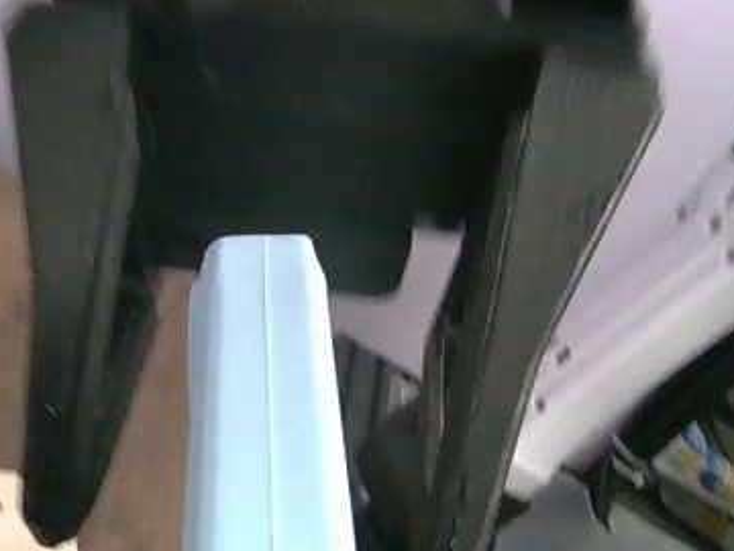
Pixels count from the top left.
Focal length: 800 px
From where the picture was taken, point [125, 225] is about 12 centimetres away.
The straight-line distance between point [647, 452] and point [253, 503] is 84 centimetres.
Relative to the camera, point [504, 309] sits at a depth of 11 centimetres.
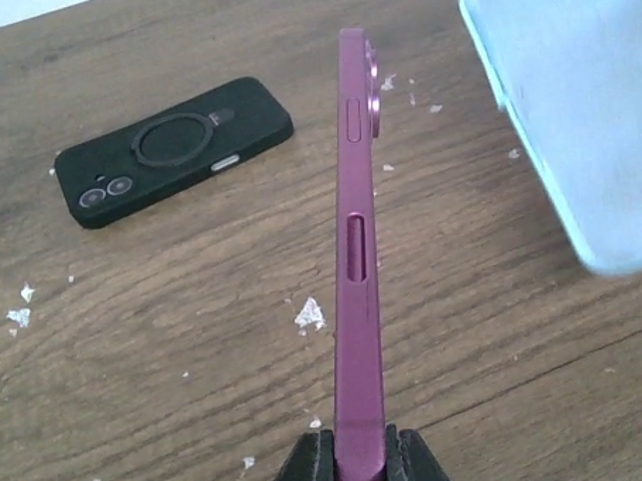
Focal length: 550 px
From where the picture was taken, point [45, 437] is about 26 centimetres away.
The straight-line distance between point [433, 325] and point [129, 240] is 19 centimetres.
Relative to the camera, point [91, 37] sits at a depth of 51 centimetres.
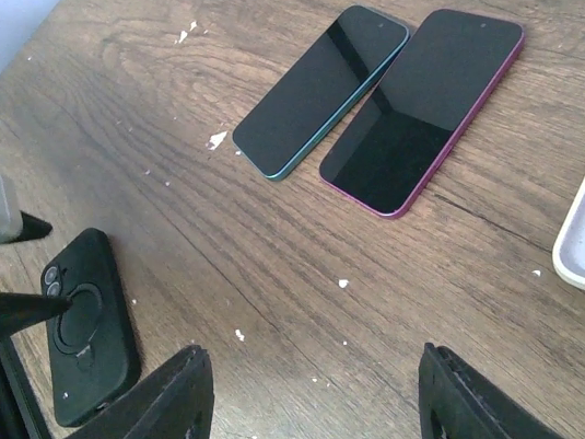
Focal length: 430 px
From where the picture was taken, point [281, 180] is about 31 centimetres away.
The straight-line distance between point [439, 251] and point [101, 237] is 28 centimetres.
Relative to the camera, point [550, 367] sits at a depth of 19 centimetres.
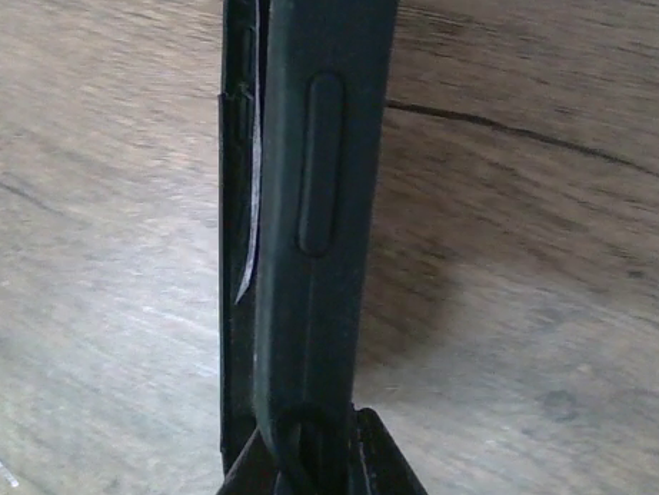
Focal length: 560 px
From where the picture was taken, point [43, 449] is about 21 centimetres away.
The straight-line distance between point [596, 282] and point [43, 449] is 20 centimetres.
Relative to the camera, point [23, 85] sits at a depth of 17 centimetres.
